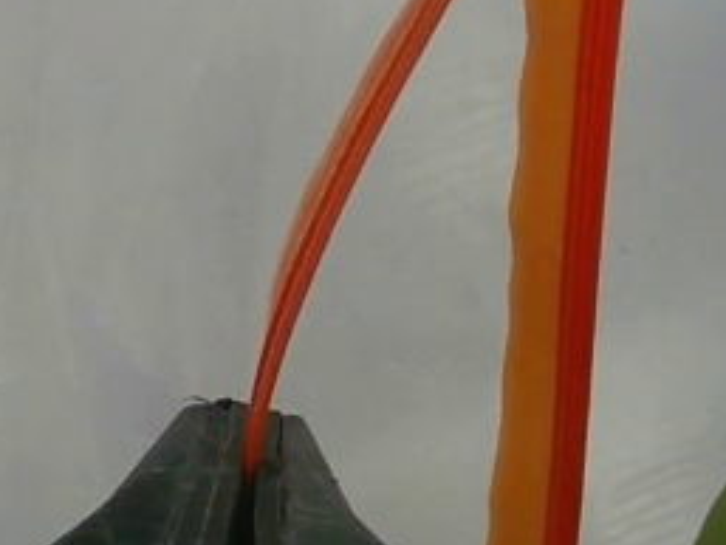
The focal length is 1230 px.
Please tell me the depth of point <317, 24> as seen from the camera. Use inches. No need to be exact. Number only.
14

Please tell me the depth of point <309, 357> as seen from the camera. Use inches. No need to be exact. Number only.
13

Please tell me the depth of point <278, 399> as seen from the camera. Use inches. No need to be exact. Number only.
13

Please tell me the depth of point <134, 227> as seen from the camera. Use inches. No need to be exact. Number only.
13

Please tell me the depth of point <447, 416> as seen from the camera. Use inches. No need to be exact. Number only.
14

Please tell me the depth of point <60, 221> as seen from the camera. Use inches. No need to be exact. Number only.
12

